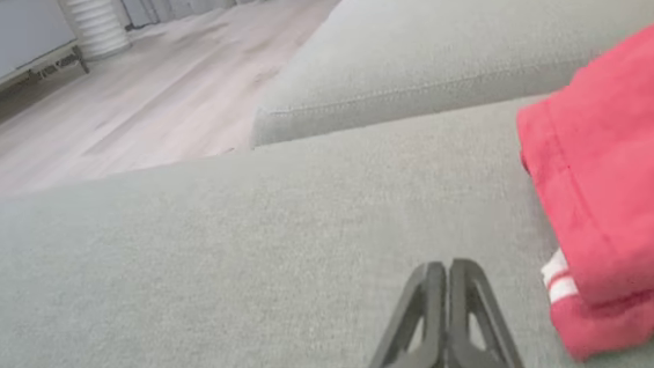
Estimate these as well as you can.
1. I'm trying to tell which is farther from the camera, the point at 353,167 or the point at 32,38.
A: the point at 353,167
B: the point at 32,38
B
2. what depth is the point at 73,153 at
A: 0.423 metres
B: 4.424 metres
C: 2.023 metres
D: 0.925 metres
C
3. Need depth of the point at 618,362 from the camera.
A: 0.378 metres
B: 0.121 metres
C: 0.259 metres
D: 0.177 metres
D
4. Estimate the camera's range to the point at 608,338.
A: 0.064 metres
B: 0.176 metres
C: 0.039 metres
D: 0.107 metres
B
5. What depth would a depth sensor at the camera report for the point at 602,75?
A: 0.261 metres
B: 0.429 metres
A
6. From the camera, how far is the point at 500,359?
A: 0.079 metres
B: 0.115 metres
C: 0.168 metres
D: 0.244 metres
A
